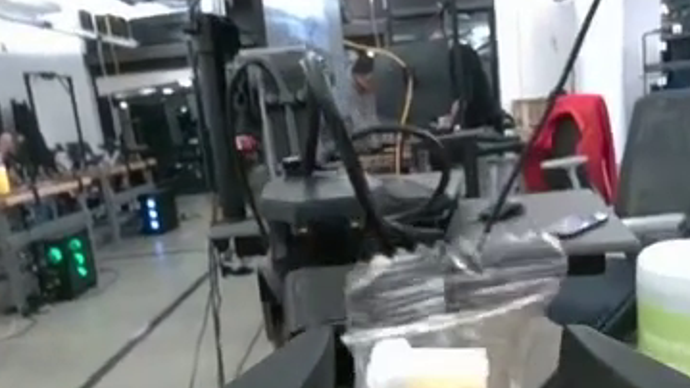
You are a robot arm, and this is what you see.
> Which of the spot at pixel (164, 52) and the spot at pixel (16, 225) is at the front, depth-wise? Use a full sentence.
Between the spot at pixel (164, 52) and the spot at pixel (16, 225), the one more in the foreground is the spot at pixel (16, 225).
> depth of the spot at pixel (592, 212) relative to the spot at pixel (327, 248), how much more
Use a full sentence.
Subtracting the depth of the spot at pixel (327, 248) from that of the spot at pixel (592, 212) gives 0.99 meters.
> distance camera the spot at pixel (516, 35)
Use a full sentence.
Along the camera's viewing axis, the spot at pixel (516, 35) is 5.76 meters out.
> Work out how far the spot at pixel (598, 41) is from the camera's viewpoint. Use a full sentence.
The spot at pixel (598, 41) appears at a camera distance of 5.35 meters.
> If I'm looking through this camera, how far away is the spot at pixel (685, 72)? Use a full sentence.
The camera is separated from the spot at pixel (685, 72) by 5.28 meters.
